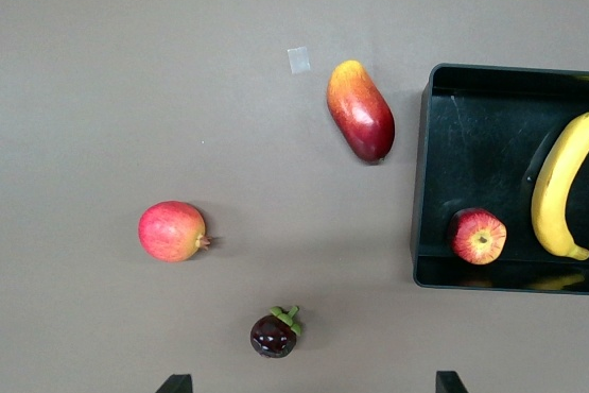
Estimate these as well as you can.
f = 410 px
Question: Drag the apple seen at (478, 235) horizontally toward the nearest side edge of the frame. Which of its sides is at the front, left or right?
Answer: Right.

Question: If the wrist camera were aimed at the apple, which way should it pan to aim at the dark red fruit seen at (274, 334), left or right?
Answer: Left.

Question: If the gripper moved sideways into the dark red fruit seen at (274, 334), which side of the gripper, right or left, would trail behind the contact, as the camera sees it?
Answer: Right.

